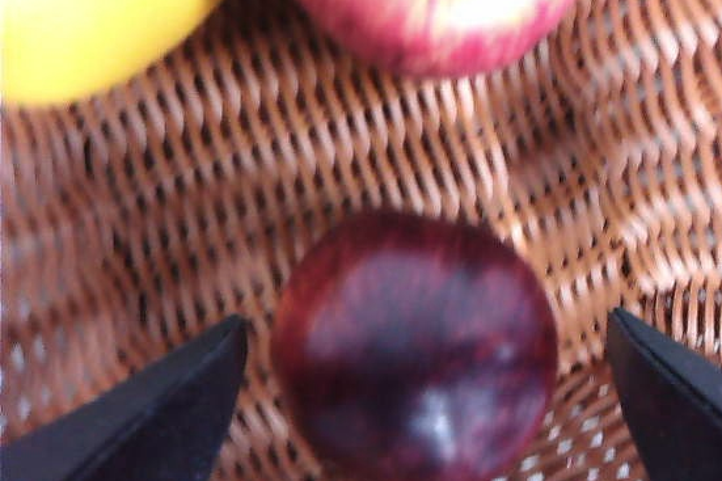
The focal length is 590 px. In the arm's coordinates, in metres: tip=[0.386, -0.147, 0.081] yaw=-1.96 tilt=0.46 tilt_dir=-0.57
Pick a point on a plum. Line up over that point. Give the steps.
Plum: pixel (417, 353)
Where the gripper would land: (434, 328)
Gap right in the image: about -0.004 m
Gap up in the image: about -0.002 m
Image right, in the arm's axes = (cos(yaw), sin(yaw)) = (cos(-1.96), sin(-1.96)) = (-0.379, -0.925)
Image up, in the arm's axes = (-sin(yaw), cos(yaw)) = (0.925, -0.379)
Move = gap right * image right + gap up * image up = -0.004 * (-0.379, -0.925) + (-0.002) * (0.925, -0.379) = (0.000, 0.004) m
Goal = tip + move = (0.386, -0.147) + (0.000, 0.004) = (0.386, -0.143) m
Length of the move = sqrt(0.000^2 + 0.004^2) = 0.004 m
Already lined up (within 0.02 m)? 0.004 < 0.02, so yes
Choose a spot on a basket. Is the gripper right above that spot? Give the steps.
Basket: pixel (682, 172)
Where the gripper would land: (434, 328)
Gap right in the image: about 0.065 m
Gap up in the image: about 0.035 m
Image right, in the arm's axes = (cos(yaw), sin(yaw)) = (cos(-1.96), sin(-1.96)) = (-0.379, -0.925)
Image up, in the arm's axes = (-sin(yaw), cos(yaw)) = (0.925, -0.379)
Move = gap right * image right + gap up * image up = 0.065 * (-0.379, -0.925) + 0.035 * (0.925, -0.379) = (0.008, -0.073) m
Goal = tip + move = (0.386, -0.147) + (0.008, -0.073) = (0.394, -0.220) m
Length of the move = sqrt(0.008^2 + (-0.073)^2) = 0.073 m
Lined up (within 0.02 m)? 0.073 >= 0.02, so no
